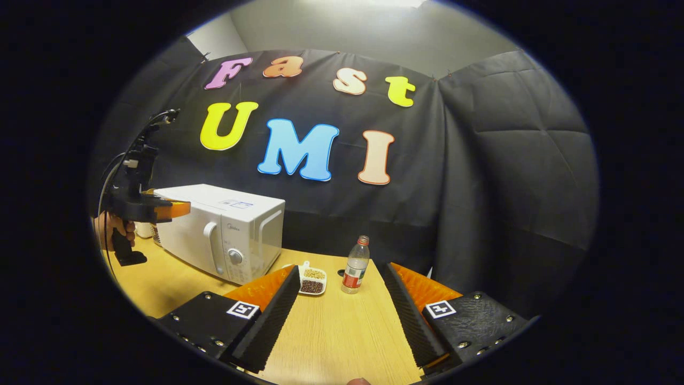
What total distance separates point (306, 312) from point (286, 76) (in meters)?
1.152

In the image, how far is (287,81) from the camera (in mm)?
687

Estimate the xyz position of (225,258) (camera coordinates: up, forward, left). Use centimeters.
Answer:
(-17.4, 32.5, 28.8)

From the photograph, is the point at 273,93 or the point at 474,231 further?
the point at 273,93

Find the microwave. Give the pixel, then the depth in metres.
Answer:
(224,230), 0.316 metres

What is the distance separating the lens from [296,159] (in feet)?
2.408

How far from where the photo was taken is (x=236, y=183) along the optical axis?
28.10 inches

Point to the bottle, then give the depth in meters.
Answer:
(355, 266), 0.422 meters

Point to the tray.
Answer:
[311,279]

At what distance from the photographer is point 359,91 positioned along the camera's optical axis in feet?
2.441

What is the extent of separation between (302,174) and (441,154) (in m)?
0.673

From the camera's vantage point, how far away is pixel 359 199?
2.528ft

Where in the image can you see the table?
[331, 331]

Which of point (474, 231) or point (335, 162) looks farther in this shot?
point (335, 162)

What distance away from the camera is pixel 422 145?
754 mm

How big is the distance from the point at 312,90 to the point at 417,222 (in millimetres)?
919

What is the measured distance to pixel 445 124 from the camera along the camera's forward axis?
69.3cm

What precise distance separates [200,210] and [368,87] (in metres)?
0.962

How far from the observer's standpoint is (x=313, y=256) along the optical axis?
0.666 meters

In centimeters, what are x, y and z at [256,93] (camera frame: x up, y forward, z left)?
(62.0, 67.1, 45.6)
